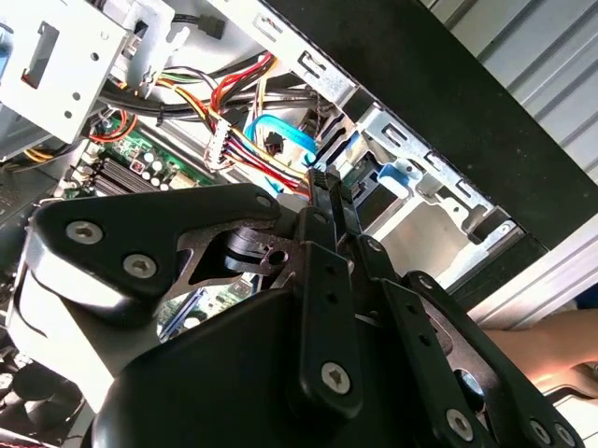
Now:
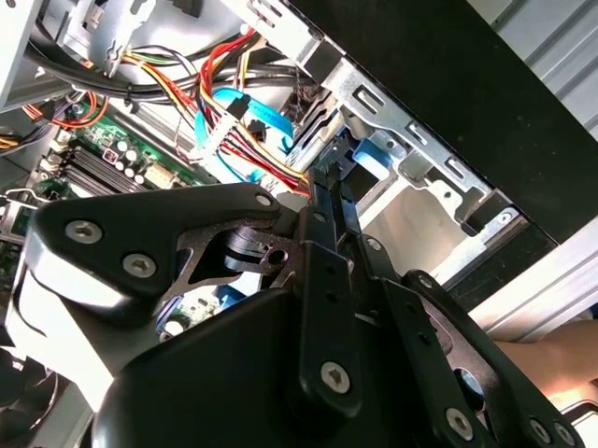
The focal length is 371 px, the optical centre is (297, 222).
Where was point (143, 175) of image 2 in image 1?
[168, 183]
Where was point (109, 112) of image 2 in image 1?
[137, 126]
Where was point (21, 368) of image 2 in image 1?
hidden
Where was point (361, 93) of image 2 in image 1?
[388, 130]
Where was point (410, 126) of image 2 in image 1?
[428, 156]
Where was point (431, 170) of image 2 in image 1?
[441, 188]
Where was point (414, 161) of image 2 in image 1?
[427, 180]
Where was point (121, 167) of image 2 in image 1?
[147, 177]
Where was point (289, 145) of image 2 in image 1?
[311, 160]
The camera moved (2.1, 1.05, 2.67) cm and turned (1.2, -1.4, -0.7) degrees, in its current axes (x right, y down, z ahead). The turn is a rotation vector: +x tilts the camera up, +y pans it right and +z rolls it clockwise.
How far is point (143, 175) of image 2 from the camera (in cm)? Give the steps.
Same point in image 1: (168, 183)
Lens distortion: small
Corrected for the turn = (168, 183) rotated by (-1.2, 1.4, 0.7) degrees = (179, 190)
Disparity in x = 179 − 143 = 36 px
Pixels from centre = 179 − 297 = -118 px
Depth = (focal length × move right − pixels from centre × move ahead) ÷ disparity = (371 × 2.1 − (-118) × 2.67) ÷ 36 = (779.1 − (-315.06)) ÷ 36 = 1094.16 ÷ 36 = 30.4 cm
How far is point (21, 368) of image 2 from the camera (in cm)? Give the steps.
Same point in image 1: hidden, so can't triangulate
Depth ≈ 32.4 cm
